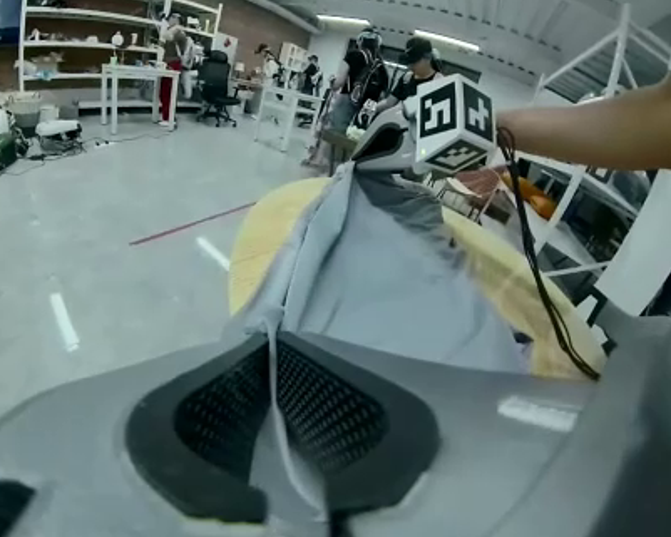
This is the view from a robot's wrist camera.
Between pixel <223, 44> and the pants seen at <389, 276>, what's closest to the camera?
The pants seen at <389, 276>, it seems.
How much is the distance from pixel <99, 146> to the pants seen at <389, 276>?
Straight line: 2752 millimeters.
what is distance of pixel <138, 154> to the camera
The camera is 1662 millimeters from pixel <138, 154>.
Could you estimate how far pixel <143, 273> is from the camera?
Close to 932 millimeters.
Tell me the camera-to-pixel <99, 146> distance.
Estimated at 1497 millimeters.
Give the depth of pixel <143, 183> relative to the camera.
Roughly 1402 millimeters from the viewpoint.
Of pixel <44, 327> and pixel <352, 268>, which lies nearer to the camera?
The nearer one is pixel <352, 268>.
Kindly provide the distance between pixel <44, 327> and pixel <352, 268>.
I get 1100 millimeters.
